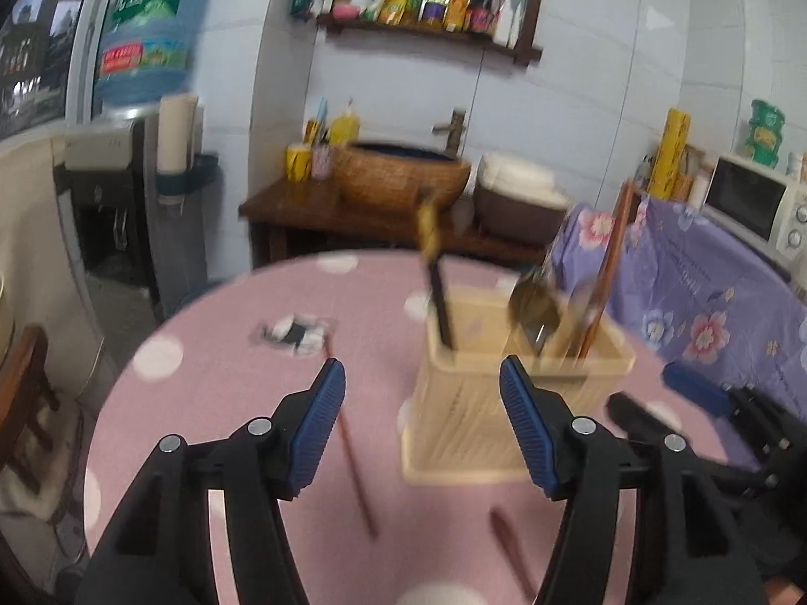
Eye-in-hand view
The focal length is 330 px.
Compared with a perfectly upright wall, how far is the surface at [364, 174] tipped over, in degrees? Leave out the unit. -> 7
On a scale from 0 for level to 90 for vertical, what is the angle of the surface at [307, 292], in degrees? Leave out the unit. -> 0
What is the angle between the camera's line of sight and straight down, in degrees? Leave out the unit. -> 56
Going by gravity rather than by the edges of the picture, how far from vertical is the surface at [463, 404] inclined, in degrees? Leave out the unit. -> 3
